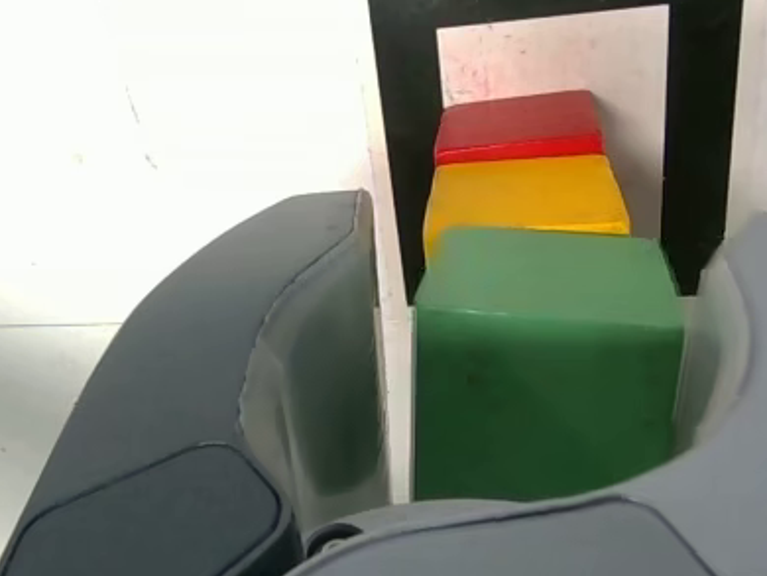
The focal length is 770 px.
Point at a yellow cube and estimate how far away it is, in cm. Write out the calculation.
Pixel: (569, 195)
Edge pixels: (428, 213), (617, 190)
Span in pixels = √((617 − 428)² + (213 − 190)²) = 190 px
True span ≈ 4.1 cm
Distance = focal length × true span ÷ span in pixels = 770 × 4.1 ÷ 190 = 16.6 cm
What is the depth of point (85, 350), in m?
0.290
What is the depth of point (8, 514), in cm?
34.3
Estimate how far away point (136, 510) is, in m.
0.069
